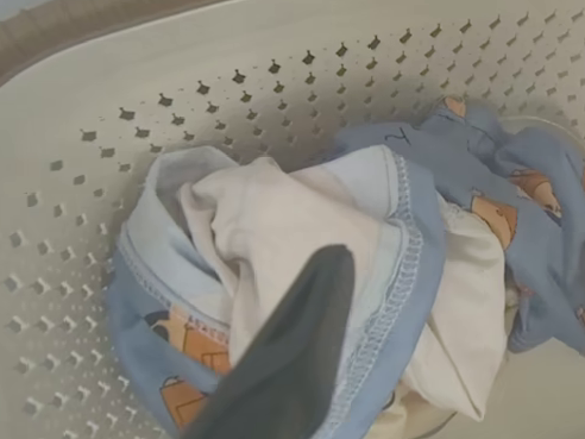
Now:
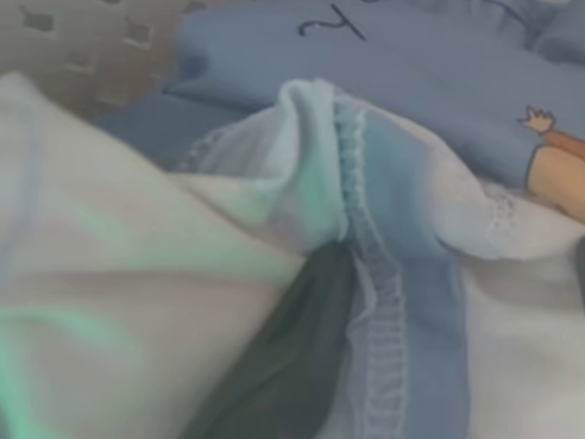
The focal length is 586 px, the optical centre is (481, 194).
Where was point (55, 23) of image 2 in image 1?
[272, 125]
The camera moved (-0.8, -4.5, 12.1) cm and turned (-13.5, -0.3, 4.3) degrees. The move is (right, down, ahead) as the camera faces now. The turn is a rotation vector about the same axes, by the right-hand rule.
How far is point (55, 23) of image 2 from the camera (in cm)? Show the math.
Match in image 1: (272, 125)
Lens distortion: too large to triangulate
Depth ≈ 10.9 cm
